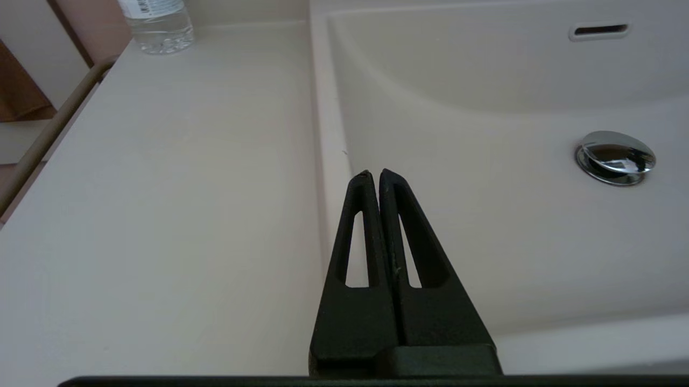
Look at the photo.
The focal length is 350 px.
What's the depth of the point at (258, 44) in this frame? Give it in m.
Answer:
I'd estimate 0.413 m.
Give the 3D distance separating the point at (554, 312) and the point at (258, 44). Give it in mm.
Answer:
About 406 mm, straight-line.
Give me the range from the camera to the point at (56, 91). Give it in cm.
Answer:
Maybe 50.7 cm.
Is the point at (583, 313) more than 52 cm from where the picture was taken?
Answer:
no
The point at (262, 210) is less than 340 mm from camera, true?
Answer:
yes
